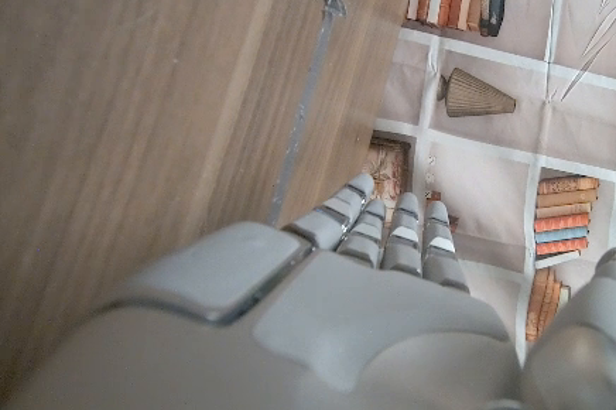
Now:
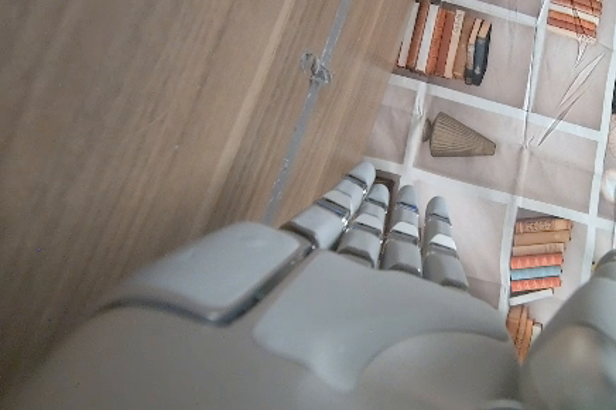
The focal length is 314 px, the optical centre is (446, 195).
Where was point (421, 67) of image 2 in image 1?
[433, 18]
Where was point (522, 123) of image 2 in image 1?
[543, 76]
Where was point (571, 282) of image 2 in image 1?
[598, 243]
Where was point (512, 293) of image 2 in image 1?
[537, 256]
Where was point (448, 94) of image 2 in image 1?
[463, 47]
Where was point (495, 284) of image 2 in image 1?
[519, 247]
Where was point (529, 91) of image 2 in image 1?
[550, 40]
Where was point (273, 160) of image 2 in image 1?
[288, 103]
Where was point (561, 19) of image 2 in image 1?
out of view
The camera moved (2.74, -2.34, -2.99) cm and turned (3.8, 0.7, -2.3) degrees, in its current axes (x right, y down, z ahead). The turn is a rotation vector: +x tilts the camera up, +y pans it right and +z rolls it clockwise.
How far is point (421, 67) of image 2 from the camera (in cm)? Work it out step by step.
Match in image 1: (433, 18)
Lens distortion: small, but non-square pixels can throw off triangulation
Depth ≈ 57.9 cm
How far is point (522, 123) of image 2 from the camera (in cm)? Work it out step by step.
Match in image 1: (543, 76)
Lens distortion: small, but non-square pixels can throw off triangulation
Depth ≈ 59.1 cm
